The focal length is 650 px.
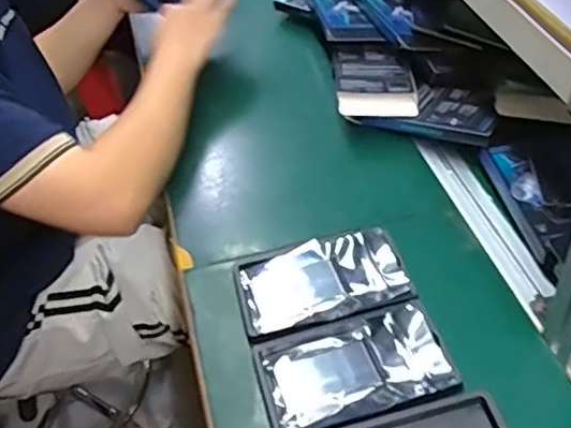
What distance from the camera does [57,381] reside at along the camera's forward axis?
903mm

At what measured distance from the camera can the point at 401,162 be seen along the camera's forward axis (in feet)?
2.445

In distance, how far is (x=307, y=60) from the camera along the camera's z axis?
963 mm

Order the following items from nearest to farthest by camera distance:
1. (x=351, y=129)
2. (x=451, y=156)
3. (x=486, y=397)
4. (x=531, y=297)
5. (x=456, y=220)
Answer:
(x=486, y=397) → (x=531, y=297) → (x=456, y=220) → (x=451, y=156) → (x=351, y=129)

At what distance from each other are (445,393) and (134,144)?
38.3cm

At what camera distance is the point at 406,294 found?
57.6 cm

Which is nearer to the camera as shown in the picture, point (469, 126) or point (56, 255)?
point (469, 126)

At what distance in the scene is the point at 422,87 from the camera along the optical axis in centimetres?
78.8

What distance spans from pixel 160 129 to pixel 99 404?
71.8 cm

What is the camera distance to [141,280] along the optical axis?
2.803 feet

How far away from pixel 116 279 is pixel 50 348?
129mm

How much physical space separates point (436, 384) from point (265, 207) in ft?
1.450

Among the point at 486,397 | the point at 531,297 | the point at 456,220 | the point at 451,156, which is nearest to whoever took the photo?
the point at 486,397

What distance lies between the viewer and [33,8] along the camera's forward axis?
4.655 ft

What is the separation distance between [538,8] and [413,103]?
0.739 ft

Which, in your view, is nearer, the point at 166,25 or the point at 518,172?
the point at 518,172

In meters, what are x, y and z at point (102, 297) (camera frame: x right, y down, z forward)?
(-0.228, 0.105, 0.840)

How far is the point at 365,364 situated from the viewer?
21.77 inches

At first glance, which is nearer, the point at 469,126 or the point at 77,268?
the point at 469,126

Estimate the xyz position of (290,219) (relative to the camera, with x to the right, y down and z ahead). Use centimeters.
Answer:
(0.8, 0.7, 85.1)

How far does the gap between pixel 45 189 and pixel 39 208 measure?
0.025m

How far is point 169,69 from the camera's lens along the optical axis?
77.3 centimetres

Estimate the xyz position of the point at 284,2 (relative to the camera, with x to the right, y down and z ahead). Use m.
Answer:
(0.001, -0.312, 0.956)
